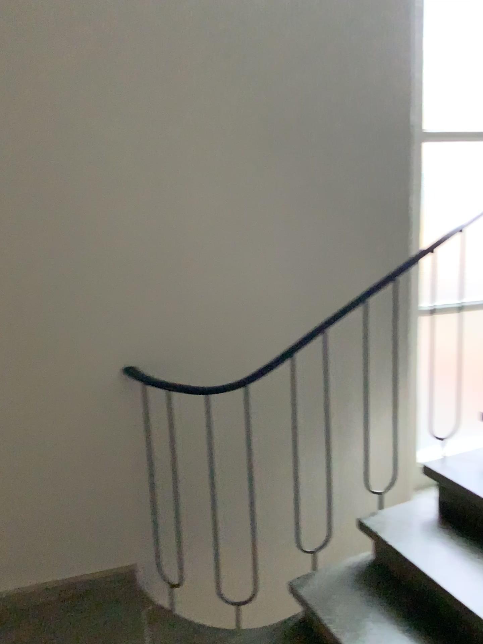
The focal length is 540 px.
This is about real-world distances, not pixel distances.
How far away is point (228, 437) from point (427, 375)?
857 millimetres

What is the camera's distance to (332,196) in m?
2.22

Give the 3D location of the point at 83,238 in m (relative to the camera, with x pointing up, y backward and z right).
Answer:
(0.28, -1.98, -0.58)

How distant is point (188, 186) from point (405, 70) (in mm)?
1028

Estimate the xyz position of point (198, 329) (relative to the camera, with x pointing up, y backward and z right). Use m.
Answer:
(-0.06, -2.16, -0.17)

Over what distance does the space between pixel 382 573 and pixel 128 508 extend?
102 cm

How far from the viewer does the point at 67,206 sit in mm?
1943

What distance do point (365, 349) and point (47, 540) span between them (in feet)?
5.03

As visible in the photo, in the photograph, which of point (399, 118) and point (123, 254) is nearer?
point (123, 254)

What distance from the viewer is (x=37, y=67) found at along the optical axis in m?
1.84

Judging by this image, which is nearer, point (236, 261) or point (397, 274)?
point (236, 261)

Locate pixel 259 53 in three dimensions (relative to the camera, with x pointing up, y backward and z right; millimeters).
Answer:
(996, -2037, 71)

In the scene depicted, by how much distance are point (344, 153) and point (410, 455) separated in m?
1.29

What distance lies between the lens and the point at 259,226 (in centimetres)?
216

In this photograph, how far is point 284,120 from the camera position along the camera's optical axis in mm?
2109

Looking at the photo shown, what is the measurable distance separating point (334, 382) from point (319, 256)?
56 centimetres

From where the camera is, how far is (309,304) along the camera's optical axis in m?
2.28

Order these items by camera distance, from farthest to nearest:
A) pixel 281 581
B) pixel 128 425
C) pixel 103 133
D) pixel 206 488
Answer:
pixel 281 581 > pixel 206 488 > pixel 128 425 > pixel 103 133

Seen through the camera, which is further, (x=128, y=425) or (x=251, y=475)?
(x=251, y=475)

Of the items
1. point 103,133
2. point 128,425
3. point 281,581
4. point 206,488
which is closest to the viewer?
point 103,133

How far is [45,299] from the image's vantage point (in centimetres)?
198

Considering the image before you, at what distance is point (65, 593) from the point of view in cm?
214

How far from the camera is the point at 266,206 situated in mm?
2150
